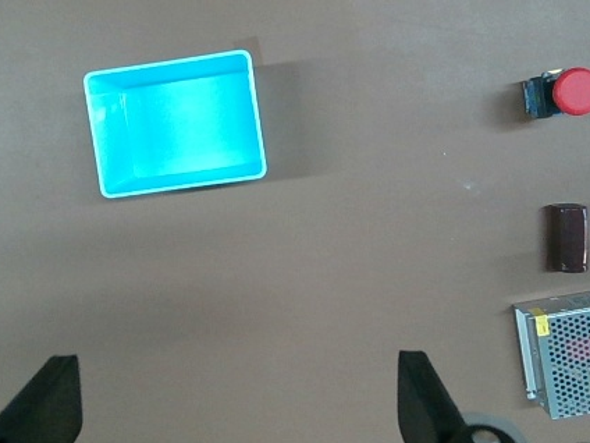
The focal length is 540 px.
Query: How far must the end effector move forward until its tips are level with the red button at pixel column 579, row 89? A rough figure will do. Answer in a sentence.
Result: Along the tool axis, the red button at pixel column 579, row 89 sits beyond the tool tip by 28 centimeters.
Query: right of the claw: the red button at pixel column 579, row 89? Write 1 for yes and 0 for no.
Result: 1
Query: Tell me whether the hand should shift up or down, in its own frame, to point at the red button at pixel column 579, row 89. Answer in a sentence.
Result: In the tool frame, the vertical direction toward the red button at pixel column 579, row 89 is up.
